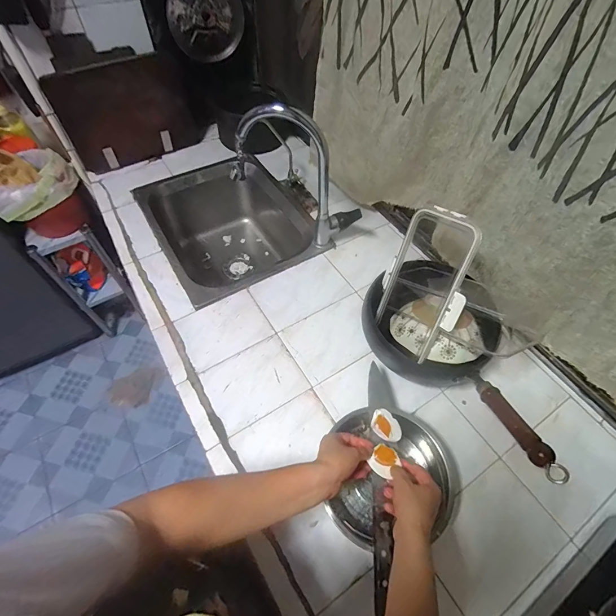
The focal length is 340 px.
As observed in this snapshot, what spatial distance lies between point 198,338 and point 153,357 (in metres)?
0.841

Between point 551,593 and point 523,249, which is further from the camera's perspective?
point 523,249

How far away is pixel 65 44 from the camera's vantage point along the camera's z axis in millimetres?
829

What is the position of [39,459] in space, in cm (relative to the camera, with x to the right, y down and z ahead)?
(-99.3, 56.0, 126.6)

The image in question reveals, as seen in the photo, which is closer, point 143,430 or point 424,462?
point 424,462

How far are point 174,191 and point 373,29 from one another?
70.3cm

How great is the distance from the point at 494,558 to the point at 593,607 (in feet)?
0.403

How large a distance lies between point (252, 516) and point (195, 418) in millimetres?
305

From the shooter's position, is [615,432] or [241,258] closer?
[615,432]

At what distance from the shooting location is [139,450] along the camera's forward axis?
1.260 meters

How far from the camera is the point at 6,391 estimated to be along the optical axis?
4.430 feet

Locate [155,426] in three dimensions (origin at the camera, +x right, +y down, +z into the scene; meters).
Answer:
(-0.587, 0.457, 1.319)

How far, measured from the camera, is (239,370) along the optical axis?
28.21 inches

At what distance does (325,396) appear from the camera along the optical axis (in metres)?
0.690

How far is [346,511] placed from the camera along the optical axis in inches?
22.96

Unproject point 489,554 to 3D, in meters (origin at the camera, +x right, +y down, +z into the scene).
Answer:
(0.293, 0.398, 0.552)

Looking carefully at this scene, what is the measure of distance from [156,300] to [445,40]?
762 millimetres

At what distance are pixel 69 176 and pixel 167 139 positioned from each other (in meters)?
0.303

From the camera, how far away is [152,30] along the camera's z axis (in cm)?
91.3

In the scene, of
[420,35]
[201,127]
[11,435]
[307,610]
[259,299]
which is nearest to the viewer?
[307,610]

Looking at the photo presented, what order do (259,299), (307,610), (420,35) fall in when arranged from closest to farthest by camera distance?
(307,610)
(420,35)
(259,299)

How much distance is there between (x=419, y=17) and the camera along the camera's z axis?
0.591 metres

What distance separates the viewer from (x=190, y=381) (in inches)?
27.54
